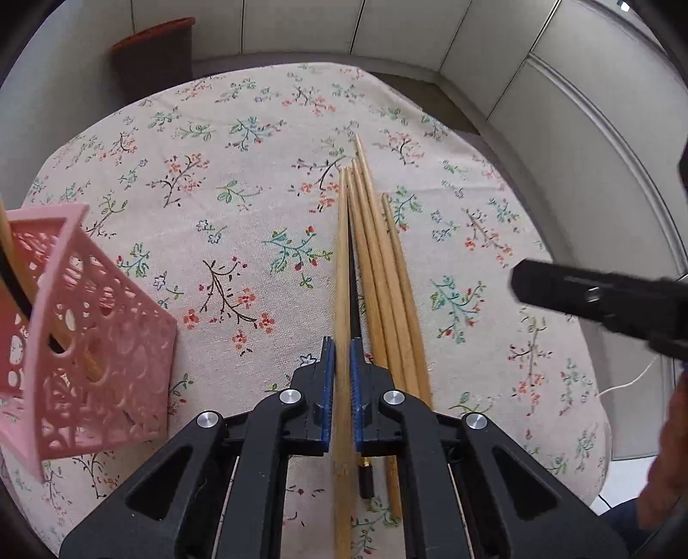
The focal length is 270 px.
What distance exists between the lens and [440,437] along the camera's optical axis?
66 mm

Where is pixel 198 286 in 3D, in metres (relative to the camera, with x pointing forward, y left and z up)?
(0.141, 0.087, -0.003)

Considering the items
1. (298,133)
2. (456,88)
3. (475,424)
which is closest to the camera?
(475,424)

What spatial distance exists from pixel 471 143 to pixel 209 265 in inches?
35.84

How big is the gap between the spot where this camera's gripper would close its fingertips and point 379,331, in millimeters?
26

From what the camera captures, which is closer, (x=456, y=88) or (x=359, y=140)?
(x=359, y=140)

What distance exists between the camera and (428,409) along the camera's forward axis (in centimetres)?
7.3

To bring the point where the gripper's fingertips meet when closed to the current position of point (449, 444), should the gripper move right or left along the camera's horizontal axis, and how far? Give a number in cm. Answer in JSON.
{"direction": "right", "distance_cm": 3.2}

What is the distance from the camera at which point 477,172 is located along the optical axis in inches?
9.44

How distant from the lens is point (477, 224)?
20.4 cm

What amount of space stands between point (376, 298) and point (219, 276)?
0.307 feet

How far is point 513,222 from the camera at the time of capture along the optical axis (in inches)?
8.58

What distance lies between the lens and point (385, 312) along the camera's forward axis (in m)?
0.149

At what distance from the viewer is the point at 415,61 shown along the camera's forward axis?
78.2 cm

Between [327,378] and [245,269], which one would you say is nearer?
[327,378]

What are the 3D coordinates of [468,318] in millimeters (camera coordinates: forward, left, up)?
(165, -84, -25)

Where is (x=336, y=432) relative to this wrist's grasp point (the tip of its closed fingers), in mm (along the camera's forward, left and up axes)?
(-21, 3, -36)

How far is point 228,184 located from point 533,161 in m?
0.818

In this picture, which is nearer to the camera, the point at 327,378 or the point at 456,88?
the point at 327,378

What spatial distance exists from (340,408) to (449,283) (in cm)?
11.2

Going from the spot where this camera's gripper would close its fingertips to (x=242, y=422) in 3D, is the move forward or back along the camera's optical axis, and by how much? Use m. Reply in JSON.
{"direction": "back", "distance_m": 0.059}

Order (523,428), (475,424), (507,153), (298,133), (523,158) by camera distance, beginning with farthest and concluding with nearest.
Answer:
(507,153)
(523,158)
(298,133)
(523,428)
(475,424)

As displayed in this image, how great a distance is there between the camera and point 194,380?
0.120 meters

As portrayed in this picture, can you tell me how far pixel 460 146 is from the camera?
0.833 feet

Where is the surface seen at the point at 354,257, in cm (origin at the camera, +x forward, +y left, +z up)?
(16.5, -0.7, 1.5)

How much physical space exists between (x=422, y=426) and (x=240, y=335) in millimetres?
107

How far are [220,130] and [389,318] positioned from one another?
0.210 metres
